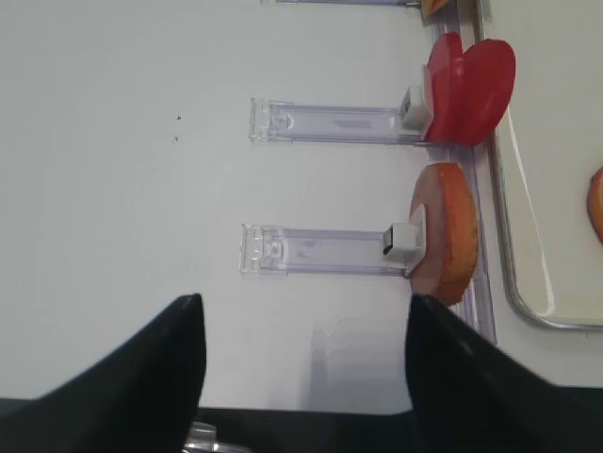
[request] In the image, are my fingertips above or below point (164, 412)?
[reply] Above.
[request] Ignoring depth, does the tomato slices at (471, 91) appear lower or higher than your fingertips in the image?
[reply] Higher.
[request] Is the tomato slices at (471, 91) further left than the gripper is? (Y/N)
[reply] N.
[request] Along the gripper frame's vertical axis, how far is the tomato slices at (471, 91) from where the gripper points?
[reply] 2.3 cm up.
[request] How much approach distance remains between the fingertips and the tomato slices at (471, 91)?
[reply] About 24.6 cm.
